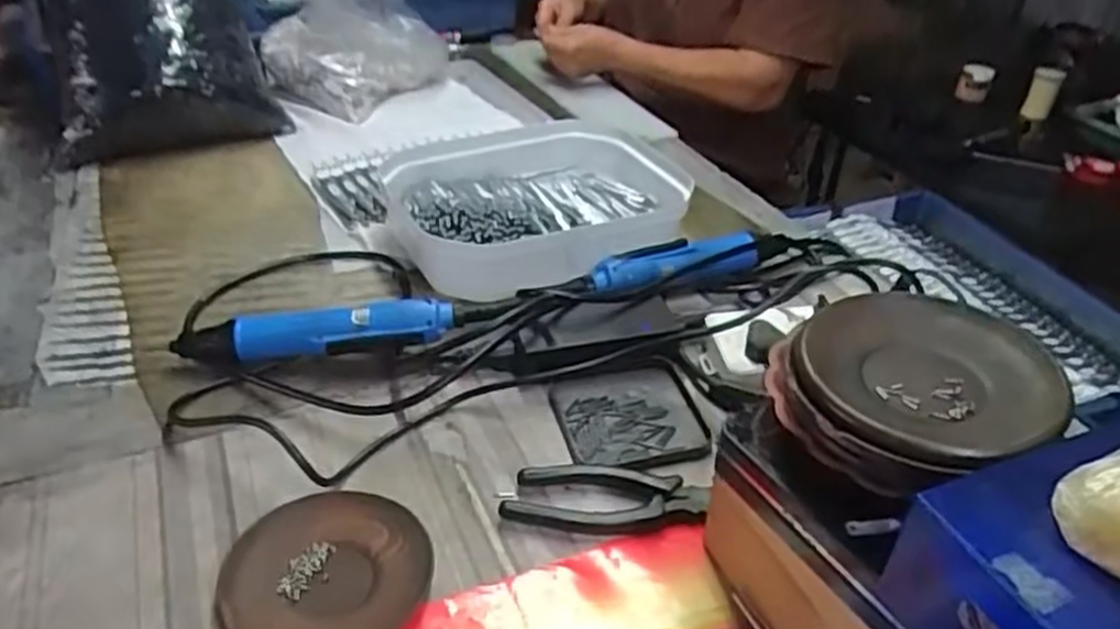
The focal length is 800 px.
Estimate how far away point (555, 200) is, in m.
0.75
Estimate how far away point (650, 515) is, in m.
0.52
